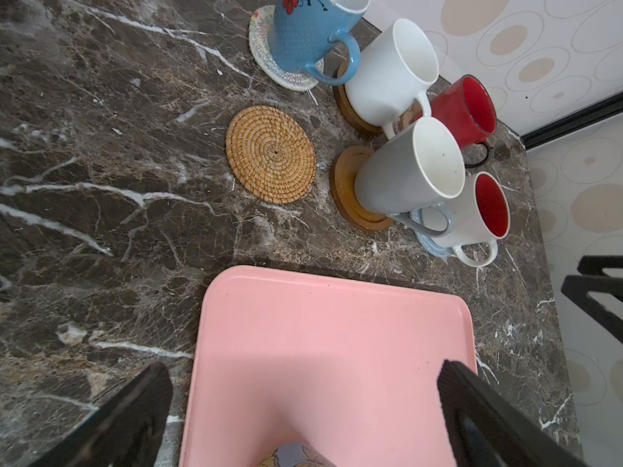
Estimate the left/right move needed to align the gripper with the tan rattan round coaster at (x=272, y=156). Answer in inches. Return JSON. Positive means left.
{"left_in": 1.3}
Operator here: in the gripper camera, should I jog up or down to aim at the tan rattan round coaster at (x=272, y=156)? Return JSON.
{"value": "up"}
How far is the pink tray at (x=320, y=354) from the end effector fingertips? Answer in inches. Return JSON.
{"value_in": 7.8}
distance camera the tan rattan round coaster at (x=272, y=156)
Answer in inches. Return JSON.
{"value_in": 11.7}
